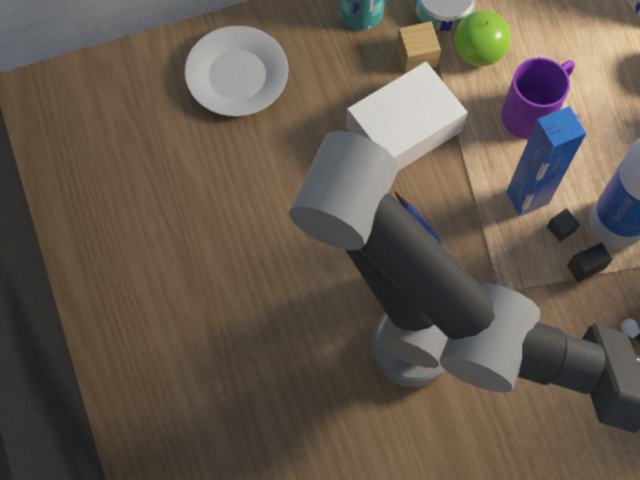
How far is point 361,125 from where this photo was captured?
56.84 inches

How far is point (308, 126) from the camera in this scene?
4.949 ft

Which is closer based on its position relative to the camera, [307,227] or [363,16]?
[307,227]

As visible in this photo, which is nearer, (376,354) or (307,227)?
(307,227)

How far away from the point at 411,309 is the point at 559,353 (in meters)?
0.179

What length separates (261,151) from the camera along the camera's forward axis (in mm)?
1493

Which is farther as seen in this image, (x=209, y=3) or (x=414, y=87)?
(x=209, y=3)

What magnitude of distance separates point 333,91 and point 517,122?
0.261 meters

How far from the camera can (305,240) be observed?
4.744 feet

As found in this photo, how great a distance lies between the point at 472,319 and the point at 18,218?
1.901ft

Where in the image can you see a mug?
[537, 89]

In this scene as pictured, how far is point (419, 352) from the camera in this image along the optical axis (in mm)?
1248

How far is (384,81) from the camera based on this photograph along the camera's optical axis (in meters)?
1.536

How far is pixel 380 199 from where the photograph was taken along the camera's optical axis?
102.3cm

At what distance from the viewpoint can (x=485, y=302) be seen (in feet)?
3.527

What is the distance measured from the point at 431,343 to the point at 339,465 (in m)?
0.215

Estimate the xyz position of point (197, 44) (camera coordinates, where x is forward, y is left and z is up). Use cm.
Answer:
(153.4, 17.4, 27.7)

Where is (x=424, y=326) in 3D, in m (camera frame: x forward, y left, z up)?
(1.233, -0.119, -0.099)
